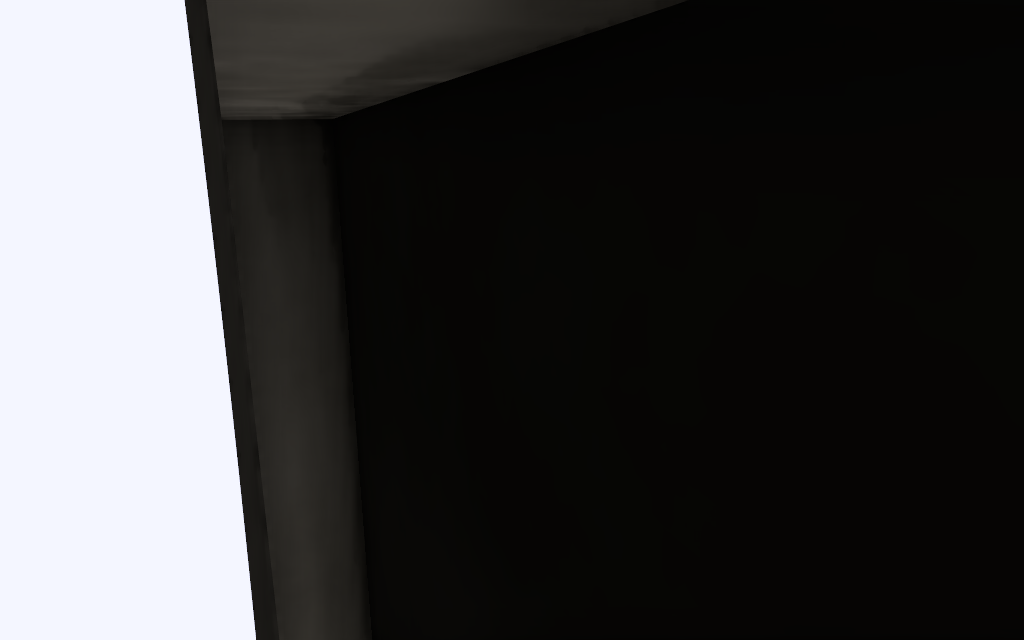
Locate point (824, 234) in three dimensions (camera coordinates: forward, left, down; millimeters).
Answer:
(130, -57, -15)

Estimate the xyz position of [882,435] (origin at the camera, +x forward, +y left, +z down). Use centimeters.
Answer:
(12.3, -6.3, 2.0)

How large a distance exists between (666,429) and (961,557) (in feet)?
0.269

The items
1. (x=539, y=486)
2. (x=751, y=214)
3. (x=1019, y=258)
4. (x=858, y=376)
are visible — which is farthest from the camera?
(x=539, y=486)

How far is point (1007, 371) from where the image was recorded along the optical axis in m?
0.101

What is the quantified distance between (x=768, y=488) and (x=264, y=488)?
68.7 cm

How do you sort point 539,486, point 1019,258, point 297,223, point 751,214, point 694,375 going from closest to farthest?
point 1019,258 → point 751,214 → point 694,375 → point 539,486 → point 297,223

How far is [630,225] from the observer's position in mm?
193

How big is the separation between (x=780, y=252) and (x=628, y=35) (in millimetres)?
77

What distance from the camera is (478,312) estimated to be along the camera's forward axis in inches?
12.85

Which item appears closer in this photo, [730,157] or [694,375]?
[730,157]

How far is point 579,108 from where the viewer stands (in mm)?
214

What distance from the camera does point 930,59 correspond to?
10.7cm

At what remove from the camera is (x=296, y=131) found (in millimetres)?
687

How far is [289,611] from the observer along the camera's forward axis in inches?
30.97

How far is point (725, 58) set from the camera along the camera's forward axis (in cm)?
15.0

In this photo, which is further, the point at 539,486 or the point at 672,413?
the point at 539,486

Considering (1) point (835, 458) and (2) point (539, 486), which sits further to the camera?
(2) point (539, 486)

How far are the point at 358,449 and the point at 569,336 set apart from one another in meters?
0.578

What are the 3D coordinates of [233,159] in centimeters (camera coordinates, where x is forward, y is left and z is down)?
(67.2, 26.0, -15.0)

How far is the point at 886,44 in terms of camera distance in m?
0.114
